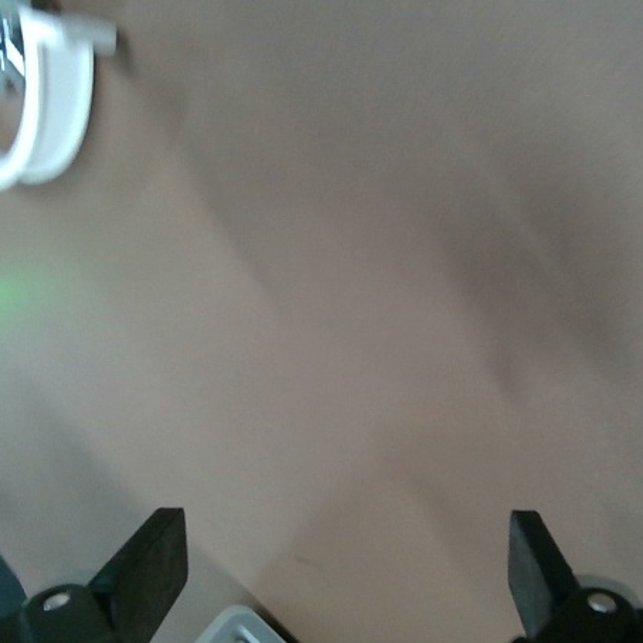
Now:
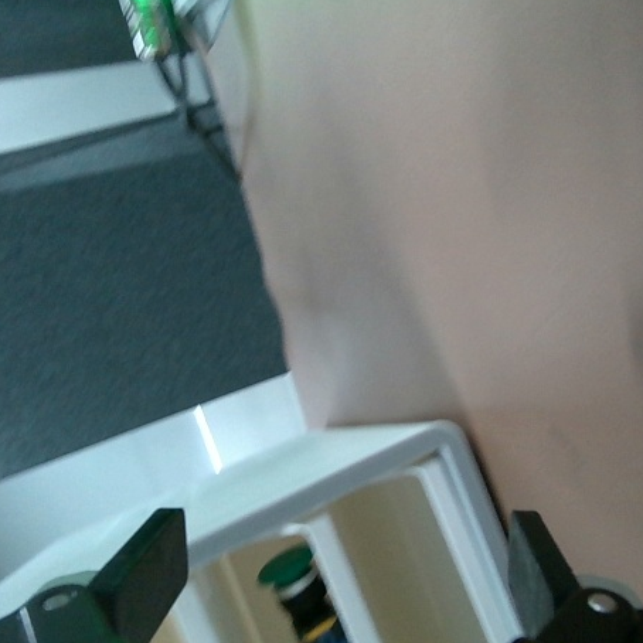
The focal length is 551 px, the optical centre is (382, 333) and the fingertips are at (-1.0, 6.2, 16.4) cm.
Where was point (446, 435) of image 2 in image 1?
[239, 618]
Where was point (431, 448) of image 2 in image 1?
[228, 634]
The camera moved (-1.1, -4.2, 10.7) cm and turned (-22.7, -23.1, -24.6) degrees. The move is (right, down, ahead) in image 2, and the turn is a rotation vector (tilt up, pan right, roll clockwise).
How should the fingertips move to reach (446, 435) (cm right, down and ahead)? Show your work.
In image 1: (239, 618)
Lens distortion: small
Without the rotation = (239, 618) rotated by (22.7, 23.1, 24.6) degrees = (416, 347)
Shift in y = 347 - 435 = -88 px
Pixels from centre = 347 - 333 = 14 px
Depth = (focal length * move down - pixels from centre * move ahead) / shift = (551 * (-4.2) - 14 * 10.7) / (-88) = (-2314.2 - 149.8) / (-88) = -2464 / (-88) = 28.0 cm
Right of the camera = (x - centre x) * depth / focal length = (446 - 382) * 28.0 / 551 = 3.3 cm
Down from the camera = (y - centre y) * depth / focal length = (435 - 333) * 28.0 / 551 = 5.2 cm
Offset = (right, down, depth) - fingertips = (3.3, 5.2, 28.0) - (-1.0, 6.2, 16.4) = (4.3, -1.0, 11.6) cm
Between the fingers? no
